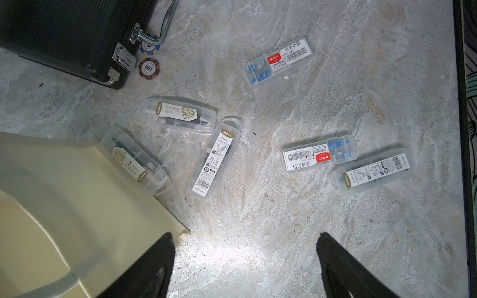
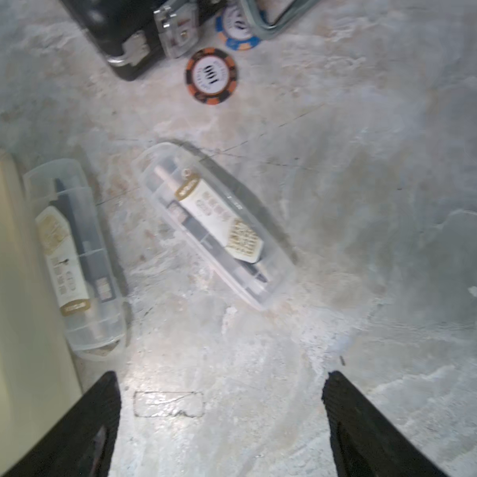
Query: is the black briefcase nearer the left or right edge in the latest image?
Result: left
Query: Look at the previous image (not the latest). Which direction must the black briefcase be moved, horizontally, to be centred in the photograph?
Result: right
